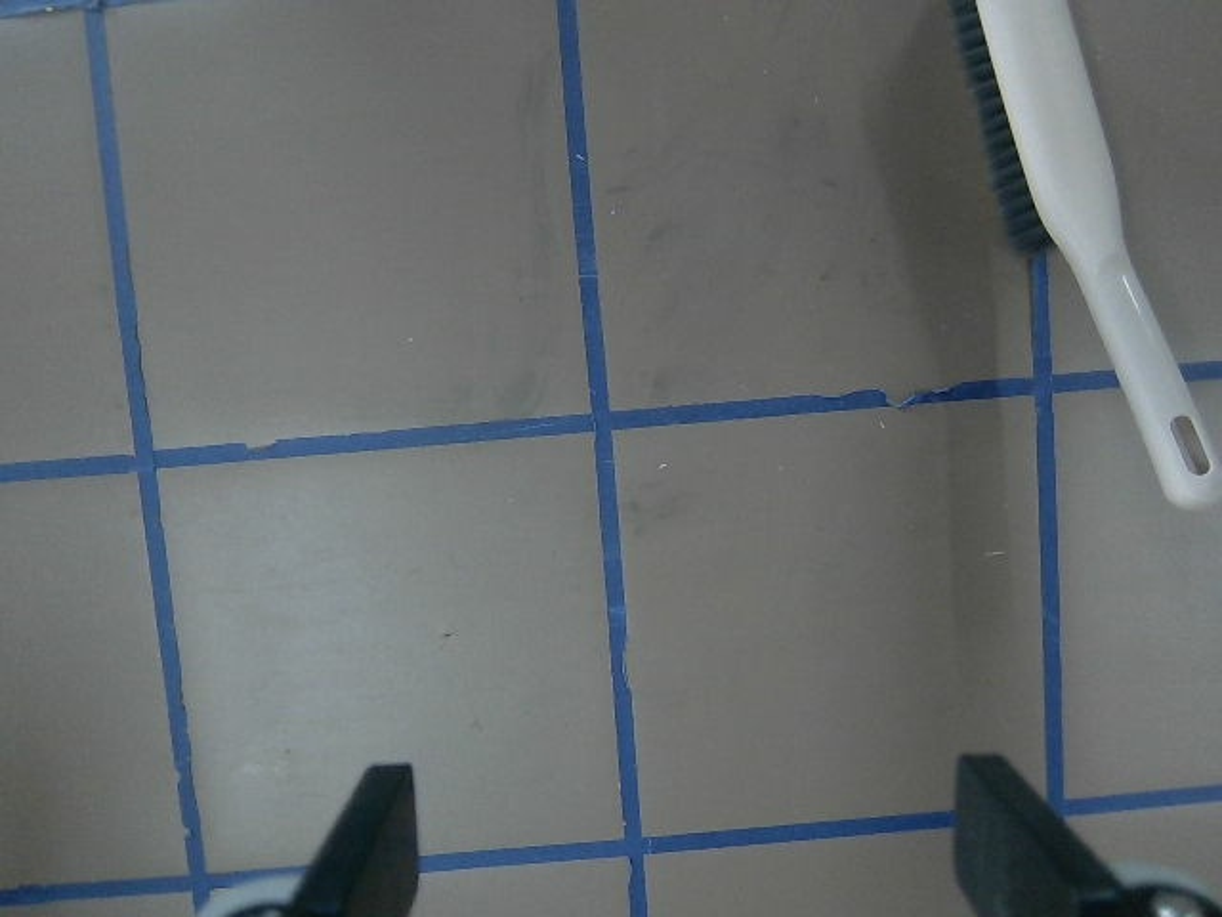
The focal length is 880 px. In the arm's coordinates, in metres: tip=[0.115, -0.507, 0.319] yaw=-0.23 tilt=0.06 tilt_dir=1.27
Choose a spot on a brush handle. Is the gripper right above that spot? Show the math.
Brush handle: at (1177, 444)
Where the gripper would land: (637, 546)
Error right in the image ≈ 0.242 m
Error up in the image ≈ 0.054 m
Image right, in the arm's axes = (cos(yaw), sin(yaw)) = (cos(-0.23), sin(-0.23)) = (0.974, -0.228)
Image up, in the arm's axes = (-sin(yaw), cos(yaw)) = (0.228, 0.974)
Move = error right × image right + error up × image up = 0.242 × (0.974, -0.228) + 0.054 × (0.228, 0.974) = (0.248, -0.003) m
Target = tip + move = (0.115, -0.507) + (0.248, -0.003) = (0.363, -0.510) m
Length of the move = √(0.248² + (-0.003)²) = 0.248 m
Lined up (within 0.02 m)? 0.248 ≥ 0.02, so no
